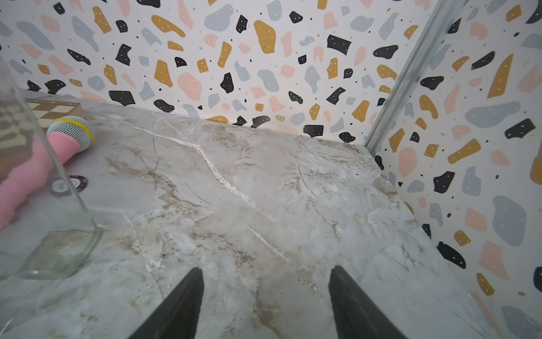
What's the approach-axis offset to the pink toy microphone @ (70, 137) from the fingertips? Report lengths in centimeters. Tell me briefly. 20.6cm or so.
For a straight-on approach to the pink toy microphone @ (70, 137), what lateral and vertical repositioning does the gripper need first? Report lengths in centimeters. Answer in a sentence. The offset is 29.4cm left and 0.1cm up.
